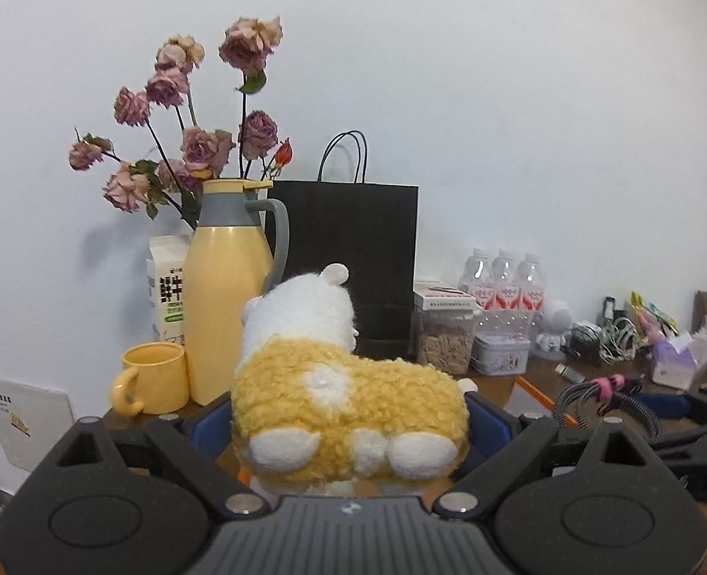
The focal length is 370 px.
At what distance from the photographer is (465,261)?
2.400 feet

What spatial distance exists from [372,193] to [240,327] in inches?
11.83

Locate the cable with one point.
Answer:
(600, 396)

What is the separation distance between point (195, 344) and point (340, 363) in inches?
15.47

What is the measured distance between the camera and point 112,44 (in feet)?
1.88

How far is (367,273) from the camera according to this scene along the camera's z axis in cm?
60.6

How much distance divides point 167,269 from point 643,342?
103.4 cm

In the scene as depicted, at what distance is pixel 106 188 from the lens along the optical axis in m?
0.42

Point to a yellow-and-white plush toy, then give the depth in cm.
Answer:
(345,399), 11.5 cm

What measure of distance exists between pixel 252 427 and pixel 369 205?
20.36 inches

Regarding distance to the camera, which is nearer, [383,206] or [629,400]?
[629,400]

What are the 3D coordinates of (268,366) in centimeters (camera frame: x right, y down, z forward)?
(-2.9, 2.7, 12.3)

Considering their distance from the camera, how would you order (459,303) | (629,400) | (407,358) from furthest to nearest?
1. (407,358)
2. (459,303)
3. (629,400)

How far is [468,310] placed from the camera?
0.59m

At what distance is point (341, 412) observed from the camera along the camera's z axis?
0.11 metres

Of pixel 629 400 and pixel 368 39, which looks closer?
pixel 629 400

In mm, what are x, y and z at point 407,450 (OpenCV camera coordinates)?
(17, 51, 106)

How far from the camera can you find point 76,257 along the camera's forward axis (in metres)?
0.65

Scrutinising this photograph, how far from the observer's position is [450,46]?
2.130 ft
